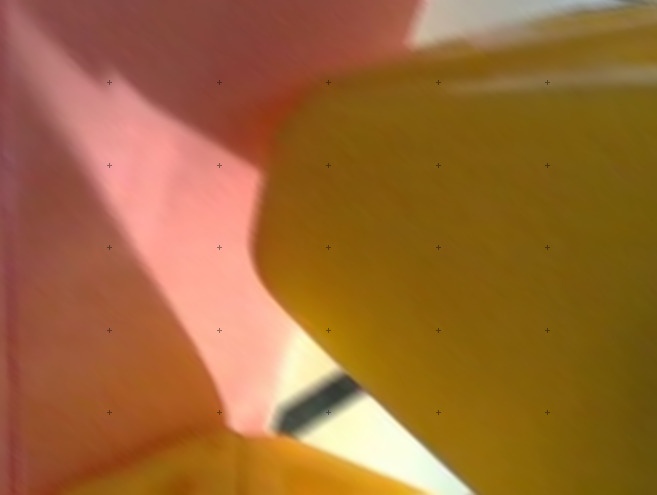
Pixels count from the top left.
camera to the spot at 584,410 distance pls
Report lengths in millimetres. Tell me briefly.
From the lens, the spot at 584,410 is about 61 mm away.
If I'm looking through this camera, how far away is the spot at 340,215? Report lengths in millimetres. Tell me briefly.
The spot at 340,215 has a depth from the camera of 72 mm.
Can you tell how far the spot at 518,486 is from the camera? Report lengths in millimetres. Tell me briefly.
In camera coordinates, the spot at 518,486 has a depth of 64 mm.
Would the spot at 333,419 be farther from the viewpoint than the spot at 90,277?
yes
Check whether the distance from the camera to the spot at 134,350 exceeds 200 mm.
no
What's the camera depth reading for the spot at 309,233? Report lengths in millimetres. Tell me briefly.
The camera sees the spot at 309,233 at a depth of 74 mm.
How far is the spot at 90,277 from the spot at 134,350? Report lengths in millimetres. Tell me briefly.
The Euclidean distance from the spot at 90,277 to the spot at 134,350 measures 9 mm.
